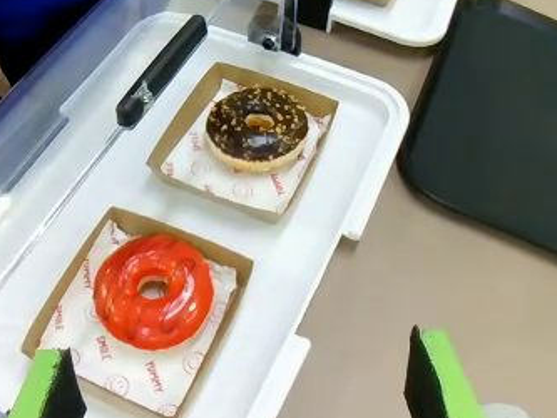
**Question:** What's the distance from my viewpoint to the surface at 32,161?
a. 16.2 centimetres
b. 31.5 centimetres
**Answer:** b

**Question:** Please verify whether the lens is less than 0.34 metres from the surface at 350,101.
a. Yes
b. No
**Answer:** b

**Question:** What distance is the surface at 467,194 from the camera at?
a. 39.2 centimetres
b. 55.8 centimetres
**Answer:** b

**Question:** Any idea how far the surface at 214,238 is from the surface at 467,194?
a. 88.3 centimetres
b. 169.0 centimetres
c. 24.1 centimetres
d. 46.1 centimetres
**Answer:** c

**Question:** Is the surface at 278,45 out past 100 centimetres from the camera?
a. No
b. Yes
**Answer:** a

